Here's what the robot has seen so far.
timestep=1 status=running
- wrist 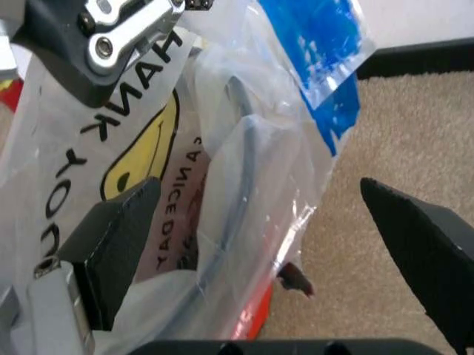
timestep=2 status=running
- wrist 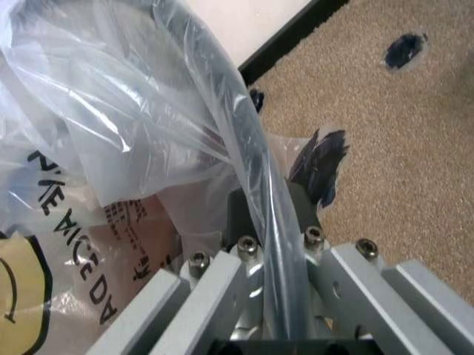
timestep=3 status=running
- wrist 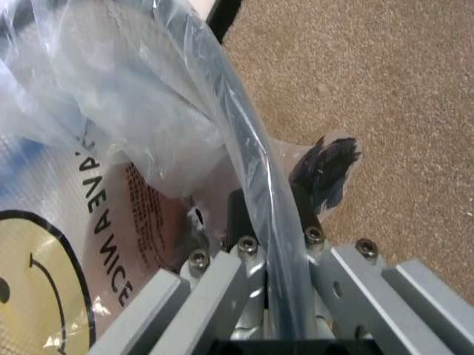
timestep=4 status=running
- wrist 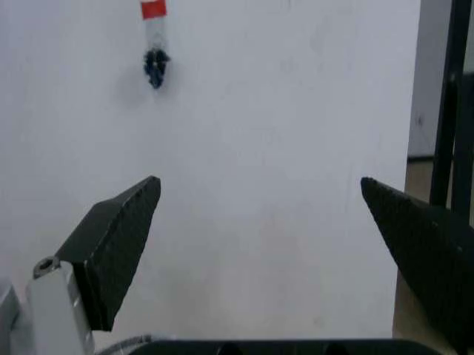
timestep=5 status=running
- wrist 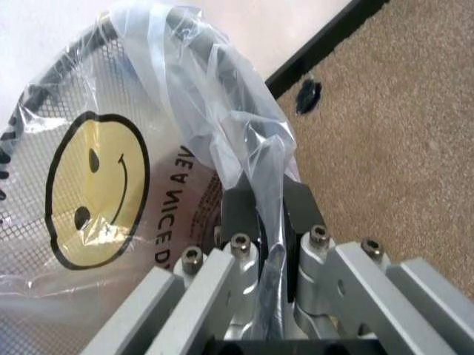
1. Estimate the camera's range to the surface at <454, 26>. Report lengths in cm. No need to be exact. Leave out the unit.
36
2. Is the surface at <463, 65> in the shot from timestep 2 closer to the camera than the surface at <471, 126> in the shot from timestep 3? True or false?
false
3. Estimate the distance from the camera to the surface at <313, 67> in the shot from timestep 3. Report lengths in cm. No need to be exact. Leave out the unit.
36
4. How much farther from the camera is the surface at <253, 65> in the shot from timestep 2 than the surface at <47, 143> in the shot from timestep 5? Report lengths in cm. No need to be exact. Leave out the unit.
34
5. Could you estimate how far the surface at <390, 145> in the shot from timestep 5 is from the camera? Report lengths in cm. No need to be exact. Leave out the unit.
37
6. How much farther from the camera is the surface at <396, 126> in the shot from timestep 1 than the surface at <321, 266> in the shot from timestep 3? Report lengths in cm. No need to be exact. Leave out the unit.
34
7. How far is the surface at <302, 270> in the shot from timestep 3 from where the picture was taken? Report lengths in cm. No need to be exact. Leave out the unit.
9
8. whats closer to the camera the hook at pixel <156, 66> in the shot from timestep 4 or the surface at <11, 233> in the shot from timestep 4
hook at pixel <156, 66> in the shot from timestep 4
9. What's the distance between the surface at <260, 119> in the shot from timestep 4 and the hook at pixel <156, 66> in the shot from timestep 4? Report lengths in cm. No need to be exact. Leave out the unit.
22
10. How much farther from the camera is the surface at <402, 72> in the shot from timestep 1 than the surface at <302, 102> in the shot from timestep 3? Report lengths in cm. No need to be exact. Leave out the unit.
8
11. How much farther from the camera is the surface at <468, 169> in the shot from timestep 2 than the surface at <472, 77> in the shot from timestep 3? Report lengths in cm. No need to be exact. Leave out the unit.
6
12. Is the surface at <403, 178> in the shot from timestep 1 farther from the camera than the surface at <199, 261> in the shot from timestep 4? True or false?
false
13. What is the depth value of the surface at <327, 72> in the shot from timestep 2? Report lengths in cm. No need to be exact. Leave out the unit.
46
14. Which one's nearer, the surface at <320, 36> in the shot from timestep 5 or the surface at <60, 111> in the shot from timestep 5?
surface at <60, 111> in the shot from timestep 5
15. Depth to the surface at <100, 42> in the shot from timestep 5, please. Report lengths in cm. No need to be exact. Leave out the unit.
15
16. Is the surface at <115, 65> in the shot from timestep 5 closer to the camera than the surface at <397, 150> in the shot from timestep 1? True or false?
true
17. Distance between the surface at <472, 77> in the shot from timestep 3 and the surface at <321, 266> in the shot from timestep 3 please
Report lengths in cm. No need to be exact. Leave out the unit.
30
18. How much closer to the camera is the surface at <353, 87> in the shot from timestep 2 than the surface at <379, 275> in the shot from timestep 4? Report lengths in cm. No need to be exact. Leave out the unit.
12
